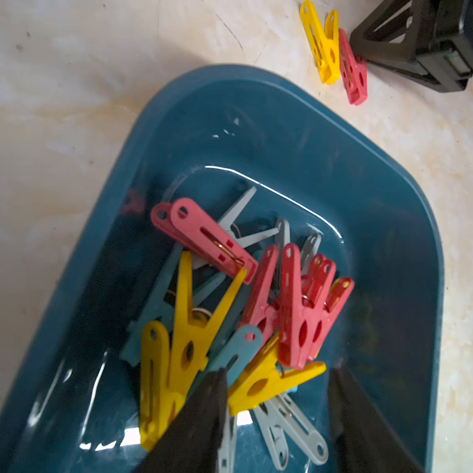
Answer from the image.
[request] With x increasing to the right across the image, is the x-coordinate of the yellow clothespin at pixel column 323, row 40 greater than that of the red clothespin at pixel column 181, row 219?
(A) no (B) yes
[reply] (B) yes
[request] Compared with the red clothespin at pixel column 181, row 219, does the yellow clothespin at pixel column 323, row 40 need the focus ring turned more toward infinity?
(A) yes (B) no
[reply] (A) yes
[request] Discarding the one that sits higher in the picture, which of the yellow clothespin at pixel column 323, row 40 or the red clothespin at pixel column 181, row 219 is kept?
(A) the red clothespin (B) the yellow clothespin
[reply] (A) the red clothespin
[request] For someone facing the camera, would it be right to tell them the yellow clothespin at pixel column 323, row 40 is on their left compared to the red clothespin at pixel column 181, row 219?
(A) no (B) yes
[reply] (B) yes
